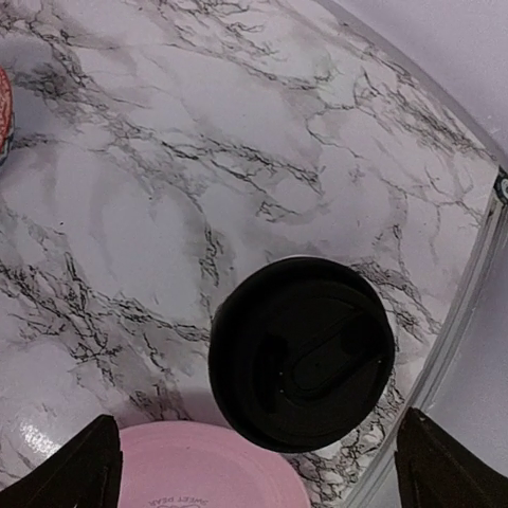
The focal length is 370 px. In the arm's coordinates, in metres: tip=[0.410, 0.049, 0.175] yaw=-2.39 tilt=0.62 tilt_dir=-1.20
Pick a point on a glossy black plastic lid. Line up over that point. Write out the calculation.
Glossy black plastic lid: pixel (301, 357)
Spot straight below the gripper: (227, 394)
Gap right in the picture ≈ 0.028 m
Gap up in the picture ≈ 0.015 m
Picture right, in the arm's axes = (cos(yaw), sin(yaw)) = (cos(-2.39), sin(-2.39)) = (-0.731, -0.683)
Picture up, in the arm's axes = (-sin(yaw), cos(yaw)) = (0.683, -0.731)
Move = gap right · picture right + gap up · picture up = 0.028 · (-0.731, -0.683) + 0.015 · (0.683, -0.731) = (-0.010, -0.030) m
New position = tip + move = (0.410, 0.049) + (-0.010, -0.030) = (0.400, 0.019) m
Length of the move = √((-0.010)² + (-0.030)²) = 0.032 m
Lined up before the move (within 0.02 m)? 0.032 ≥ 0.02, so no
